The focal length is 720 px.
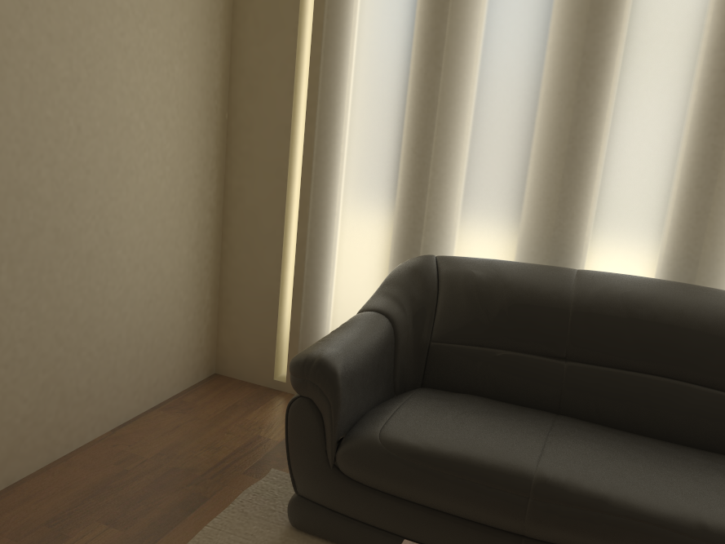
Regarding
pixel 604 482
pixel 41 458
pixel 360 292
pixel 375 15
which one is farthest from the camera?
pixel 360 292

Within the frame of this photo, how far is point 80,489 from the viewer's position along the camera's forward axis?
2.60 meters

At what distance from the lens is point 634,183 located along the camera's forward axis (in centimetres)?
283

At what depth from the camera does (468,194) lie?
3.08 meters

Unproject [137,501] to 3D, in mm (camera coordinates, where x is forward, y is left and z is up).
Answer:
(2563, 807, -824)

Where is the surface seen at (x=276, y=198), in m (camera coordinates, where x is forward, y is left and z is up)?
(3.45, 0.41, 0.35)

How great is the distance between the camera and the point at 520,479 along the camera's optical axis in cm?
214

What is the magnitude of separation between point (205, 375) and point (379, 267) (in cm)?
112

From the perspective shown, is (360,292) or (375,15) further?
(360,292)

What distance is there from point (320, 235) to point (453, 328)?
2.97 feet

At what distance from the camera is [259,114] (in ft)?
11.2

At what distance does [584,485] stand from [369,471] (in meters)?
0.65

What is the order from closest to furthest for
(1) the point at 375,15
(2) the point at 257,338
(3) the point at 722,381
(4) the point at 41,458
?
1. (3) the point at 722,381
2. (4) the point at 41,458
3. (1) the point at 375,15
4. (2) the point at 257,338

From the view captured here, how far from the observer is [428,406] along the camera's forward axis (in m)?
2.51

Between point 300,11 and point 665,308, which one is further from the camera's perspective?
point 300,11

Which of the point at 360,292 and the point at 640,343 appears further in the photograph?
the point at 360,292

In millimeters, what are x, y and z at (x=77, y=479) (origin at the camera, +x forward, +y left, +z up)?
(2661, 1064, -776)

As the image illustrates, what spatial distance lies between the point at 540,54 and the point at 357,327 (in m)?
1.30

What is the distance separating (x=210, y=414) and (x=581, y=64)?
2.17 meters

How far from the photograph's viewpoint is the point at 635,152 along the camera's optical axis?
281 centimetres

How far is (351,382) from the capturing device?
2.39 metres

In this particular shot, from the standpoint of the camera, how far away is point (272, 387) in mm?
3663

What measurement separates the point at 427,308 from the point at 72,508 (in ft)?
4.85
